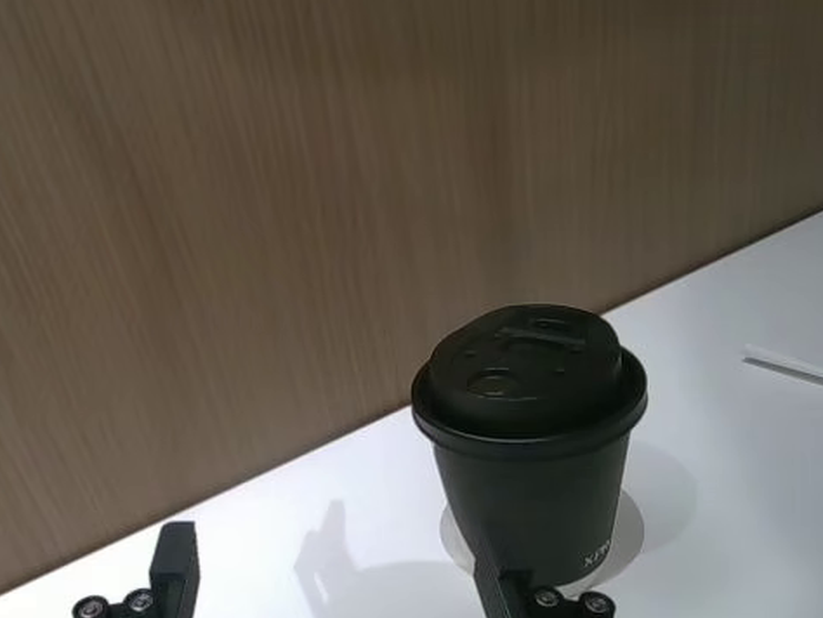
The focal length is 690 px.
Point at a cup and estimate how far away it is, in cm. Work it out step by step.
Pixel: (528, 398)
Endpoints: (413, 410), (623, 464)
Span in the image = sqrt((623 - 413)^2 + (464 - 410)^2) = 217 px
True span ≈ 8.3 cm
Distance from the camera = focal length * true span / span in the image = 690 * 8.3 / 217 = 26.4 cm
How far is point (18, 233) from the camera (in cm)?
31.8
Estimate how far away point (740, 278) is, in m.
0.523
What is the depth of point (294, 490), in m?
0.416
